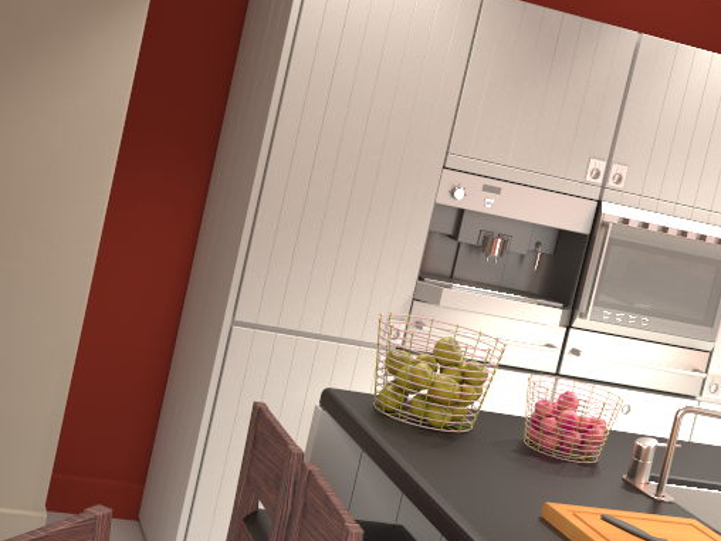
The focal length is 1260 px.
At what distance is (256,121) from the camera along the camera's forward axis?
170 inches

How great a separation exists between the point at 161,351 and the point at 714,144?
89.2 inches

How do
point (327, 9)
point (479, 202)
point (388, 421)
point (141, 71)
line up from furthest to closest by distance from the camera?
point (141, 71) → point (479, 202) → point (327, 9) → point (388, 421)

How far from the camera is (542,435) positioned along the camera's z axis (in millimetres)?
3202

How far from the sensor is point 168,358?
4974mm

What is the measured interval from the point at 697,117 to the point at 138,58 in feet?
6.90

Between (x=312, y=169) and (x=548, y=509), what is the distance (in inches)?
75.7

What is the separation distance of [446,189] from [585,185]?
21.2 inches

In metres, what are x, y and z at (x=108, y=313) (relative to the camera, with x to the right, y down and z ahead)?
(-0.97, 0.16, 4.87)

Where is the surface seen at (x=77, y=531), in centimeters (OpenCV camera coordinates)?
(-46, 42, 205)

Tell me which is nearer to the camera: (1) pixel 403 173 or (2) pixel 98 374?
(1) pixel 403 173

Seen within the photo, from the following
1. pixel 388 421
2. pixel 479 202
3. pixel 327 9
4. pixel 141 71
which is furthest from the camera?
pixel 141 71

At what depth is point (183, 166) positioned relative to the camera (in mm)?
4850

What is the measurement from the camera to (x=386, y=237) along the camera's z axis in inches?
172

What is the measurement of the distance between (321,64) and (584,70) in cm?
97

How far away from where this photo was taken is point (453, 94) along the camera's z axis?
14.3 ft

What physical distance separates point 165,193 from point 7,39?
933 millimetres

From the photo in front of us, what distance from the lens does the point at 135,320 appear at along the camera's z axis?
16.1 ft

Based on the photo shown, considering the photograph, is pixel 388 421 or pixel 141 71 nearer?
pixel 388 421

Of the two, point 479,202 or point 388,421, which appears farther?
point 479,202

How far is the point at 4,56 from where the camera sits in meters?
4.17

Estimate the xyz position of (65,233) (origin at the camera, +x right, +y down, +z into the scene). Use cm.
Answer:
(-101, -13, 434)

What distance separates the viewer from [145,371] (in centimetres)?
496
